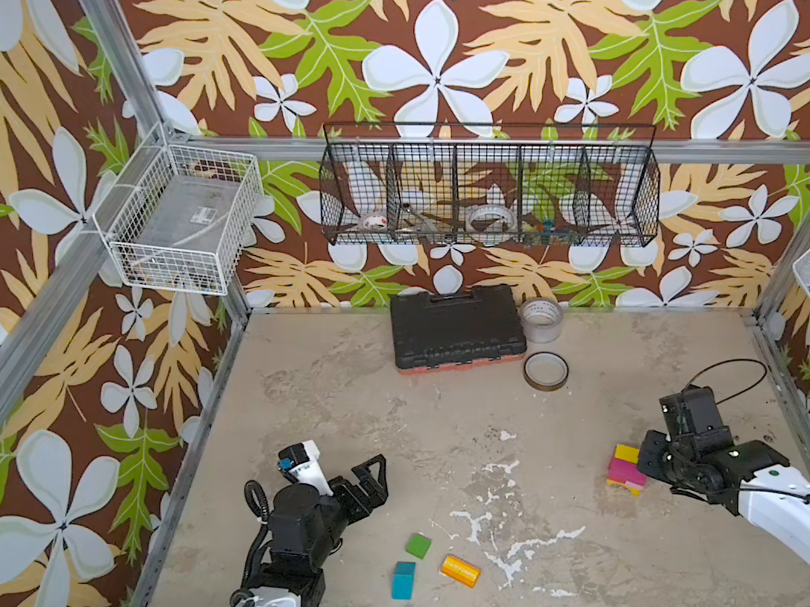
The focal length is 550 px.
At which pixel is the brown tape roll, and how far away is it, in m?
(546, 371), 1.113 m
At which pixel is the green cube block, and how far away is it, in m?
(418, 545), 0.895 m
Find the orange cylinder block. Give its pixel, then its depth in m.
(456, 569), 0.854 m
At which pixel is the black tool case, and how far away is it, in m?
(429, 332), 1.137 m
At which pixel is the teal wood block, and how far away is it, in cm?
(403, 573), 86.6 cm
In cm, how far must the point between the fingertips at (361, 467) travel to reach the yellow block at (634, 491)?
46.1
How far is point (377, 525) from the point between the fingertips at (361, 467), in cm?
11.8
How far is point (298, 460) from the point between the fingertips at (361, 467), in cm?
13.2
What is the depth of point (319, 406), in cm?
107.2
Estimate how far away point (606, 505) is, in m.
0.933
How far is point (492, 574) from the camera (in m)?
0.868
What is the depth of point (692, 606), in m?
0.835
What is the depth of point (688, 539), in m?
0.907
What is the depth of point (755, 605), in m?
0.837
